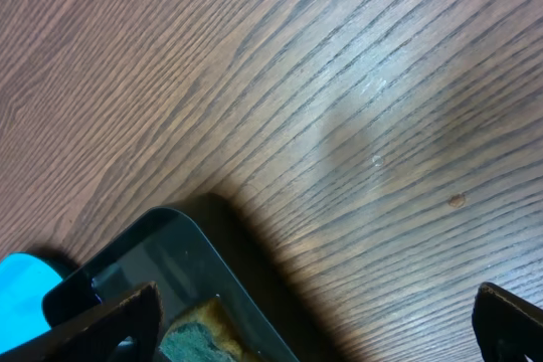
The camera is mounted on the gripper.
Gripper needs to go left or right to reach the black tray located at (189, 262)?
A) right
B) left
B) left

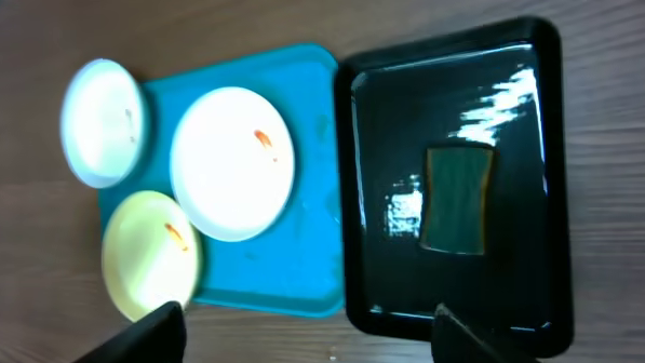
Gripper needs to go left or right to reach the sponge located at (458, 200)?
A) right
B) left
A) right

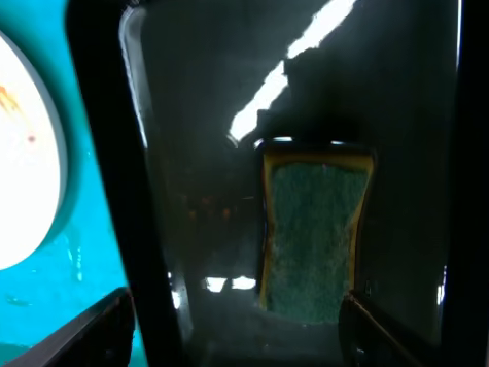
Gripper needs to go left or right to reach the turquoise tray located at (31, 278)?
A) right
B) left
B) left

